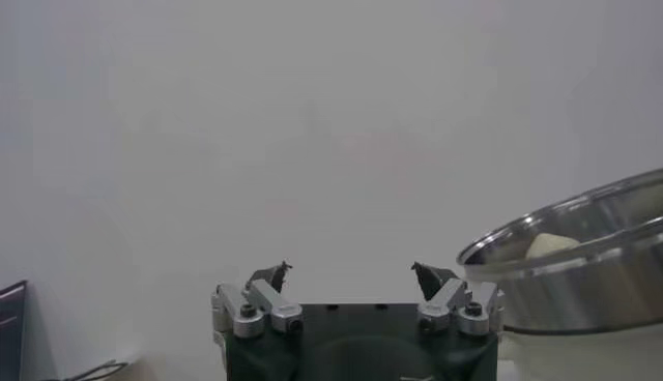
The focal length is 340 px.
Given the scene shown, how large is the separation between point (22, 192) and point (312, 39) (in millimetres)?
623

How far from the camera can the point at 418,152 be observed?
614mm

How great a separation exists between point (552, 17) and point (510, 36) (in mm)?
72

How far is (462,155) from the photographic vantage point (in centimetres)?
60.9

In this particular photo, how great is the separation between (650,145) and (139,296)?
949 mm

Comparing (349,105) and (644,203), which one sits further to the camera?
(349,105)

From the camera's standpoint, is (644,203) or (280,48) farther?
(280,48)

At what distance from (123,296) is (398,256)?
519mm

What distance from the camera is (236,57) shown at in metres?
0.626

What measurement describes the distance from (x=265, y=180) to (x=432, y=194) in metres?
0.304

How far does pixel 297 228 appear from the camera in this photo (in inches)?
24.65

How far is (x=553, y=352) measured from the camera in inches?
12.18

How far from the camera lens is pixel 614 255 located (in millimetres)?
263

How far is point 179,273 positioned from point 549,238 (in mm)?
610

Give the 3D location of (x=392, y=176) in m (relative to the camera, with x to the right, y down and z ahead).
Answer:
(0.109, -0.035, 0.619)

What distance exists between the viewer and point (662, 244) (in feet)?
0.824

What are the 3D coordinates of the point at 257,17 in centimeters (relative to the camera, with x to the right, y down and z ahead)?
(-13.6, -32.8, 62.2)

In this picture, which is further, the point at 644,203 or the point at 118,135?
the point at 118,135

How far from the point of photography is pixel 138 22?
0.628 meters

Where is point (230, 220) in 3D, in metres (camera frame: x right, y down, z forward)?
(-0.186, 0.044, 0.630)

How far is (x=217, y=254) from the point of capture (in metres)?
0.630
